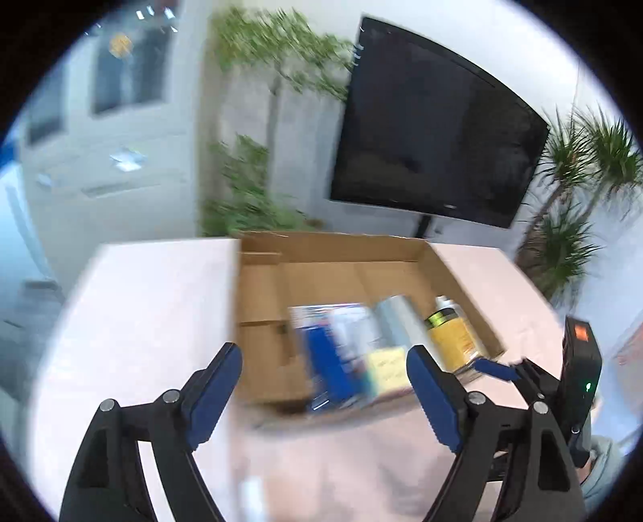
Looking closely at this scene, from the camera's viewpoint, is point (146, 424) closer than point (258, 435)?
Yes

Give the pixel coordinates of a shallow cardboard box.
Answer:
[333, 245]

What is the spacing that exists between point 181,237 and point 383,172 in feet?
2.491

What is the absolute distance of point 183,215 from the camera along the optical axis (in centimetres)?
68.8

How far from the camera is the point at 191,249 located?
529 millimetres

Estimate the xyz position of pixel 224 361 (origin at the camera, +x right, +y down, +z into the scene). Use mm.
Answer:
(-42, 37, 94)

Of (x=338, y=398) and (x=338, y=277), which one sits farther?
(x=338, y=277)

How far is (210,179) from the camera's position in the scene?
0.818m

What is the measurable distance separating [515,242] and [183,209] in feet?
6.096

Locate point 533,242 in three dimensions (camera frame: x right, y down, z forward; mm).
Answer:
(1262, -198, 1082)

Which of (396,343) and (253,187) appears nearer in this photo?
(396,343)

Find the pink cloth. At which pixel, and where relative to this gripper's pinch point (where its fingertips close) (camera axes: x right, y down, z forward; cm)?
[295, 458], offset (-3.7, 20.2, 12.3)

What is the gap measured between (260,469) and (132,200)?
782mm

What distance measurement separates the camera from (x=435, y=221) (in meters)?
1.184

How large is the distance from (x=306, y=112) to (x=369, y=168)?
378 millimetres

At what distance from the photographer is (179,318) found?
1.250 feet

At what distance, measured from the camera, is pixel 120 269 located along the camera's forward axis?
1.420 feet

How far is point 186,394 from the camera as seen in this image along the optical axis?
70 mm

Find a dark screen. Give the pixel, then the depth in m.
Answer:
(434,128), 0.738 m

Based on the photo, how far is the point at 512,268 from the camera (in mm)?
755
